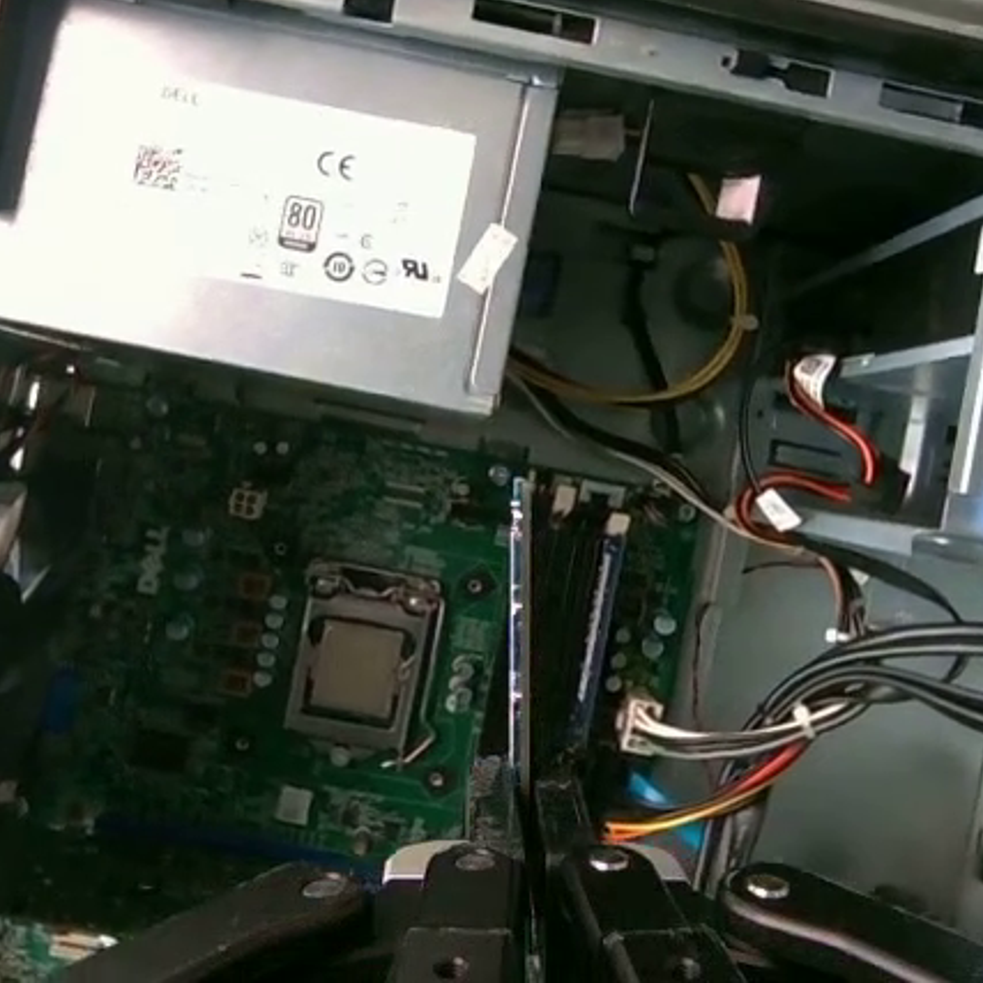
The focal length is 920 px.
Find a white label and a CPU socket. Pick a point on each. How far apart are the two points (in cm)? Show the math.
White label: at (323, 201), depth ≈ 20.6 cm
CPU socket: at (369, 625), depth ≈ 34.0 cm
Offset across the image ≈ 12.2 cm
Depth offset = 34.0 - 20.6 = 13.4 cm
Total distance = √(offset across the image² + depth offset²) = √(12.2² + 13.4²) = 18.1 cm
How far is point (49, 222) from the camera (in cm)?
20.3
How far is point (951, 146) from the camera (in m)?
0.202
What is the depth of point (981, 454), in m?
0.202
